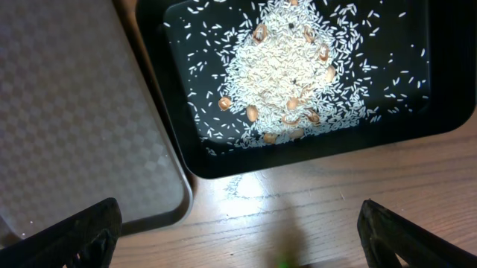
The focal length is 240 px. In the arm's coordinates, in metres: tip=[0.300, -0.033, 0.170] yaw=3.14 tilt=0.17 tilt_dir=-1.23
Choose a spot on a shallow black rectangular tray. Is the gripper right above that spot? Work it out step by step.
Shallow black rectangular tray: at (448, 19)
Going straight down, the gripper lands at: (246, 121)
Gap right in the picture ≈ 0.176 m
Gap up in the picture ≈ 0.099 m
Picture right, in the arm's axes = (cos(yaw), sin(yaw)) = (cos(3.14), sin(3.14)) = (-1.000, 0.002)
Picture up, in the arm's axes = (-sin(yaw), cos(yaw)) = (-0.002, -1.000)
Move = gap right * picture right + gap up * picture up = 0.176 * (-1.000, 0.002) + 0.099 * (-0.002, -1.000) = (-0.176, -0.099) m
New position = tip + move = (0.300, -0.033) + (-0.176, -0.099) = (0.124, -0.132) m
Length of the move = sqrt((-0.176)^2 + (-0.099)^2) = 0.202 m
Lined up (within 0.02 m)? 0.202 >= 0.02, so no
